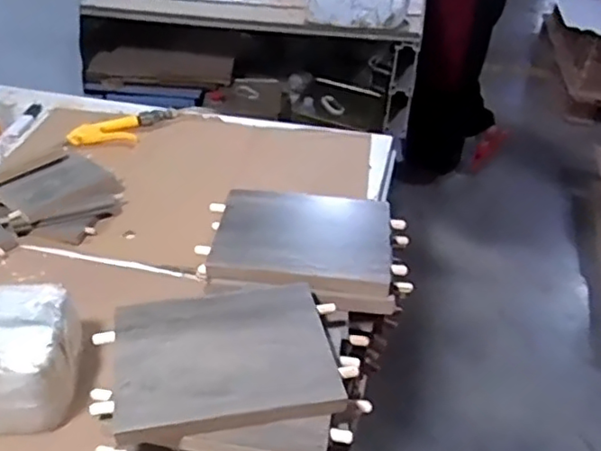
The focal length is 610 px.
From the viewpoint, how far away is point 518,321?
211.7cm

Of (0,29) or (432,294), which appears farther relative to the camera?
(432,294)

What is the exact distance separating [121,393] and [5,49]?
1664 millimetres

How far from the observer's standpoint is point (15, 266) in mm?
821

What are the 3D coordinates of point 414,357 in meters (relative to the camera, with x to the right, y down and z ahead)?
(0.343, 0.404, 1.892)

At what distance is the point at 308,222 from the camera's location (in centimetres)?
56.3

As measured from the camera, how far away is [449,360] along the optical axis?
6.286 ft

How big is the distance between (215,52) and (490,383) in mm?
1359

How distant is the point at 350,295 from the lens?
19.97 inches

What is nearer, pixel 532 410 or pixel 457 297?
pixel 532 410

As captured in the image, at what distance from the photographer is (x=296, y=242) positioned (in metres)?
0.541

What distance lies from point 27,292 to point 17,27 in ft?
4.524

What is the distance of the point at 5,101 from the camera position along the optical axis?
1280 millimetres

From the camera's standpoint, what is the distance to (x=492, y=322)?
2070 millimetres

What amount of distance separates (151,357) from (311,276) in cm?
14.9

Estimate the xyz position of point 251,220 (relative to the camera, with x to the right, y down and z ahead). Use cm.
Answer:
(-4.5, -0.5, 56.4)

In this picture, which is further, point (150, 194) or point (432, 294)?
point (432, 294)

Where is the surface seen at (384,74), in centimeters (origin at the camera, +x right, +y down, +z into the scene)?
(25.4, -46.3, 192.3)

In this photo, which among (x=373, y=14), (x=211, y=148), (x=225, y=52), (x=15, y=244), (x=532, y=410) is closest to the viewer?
(x=15, y=244)

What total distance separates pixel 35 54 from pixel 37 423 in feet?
4.904

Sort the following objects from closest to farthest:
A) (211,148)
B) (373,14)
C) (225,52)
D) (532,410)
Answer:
(211,148)
(373,14)
(532,410)
(225,52)

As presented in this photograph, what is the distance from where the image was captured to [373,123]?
2.080 meters

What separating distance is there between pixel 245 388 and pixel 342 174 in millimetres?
837
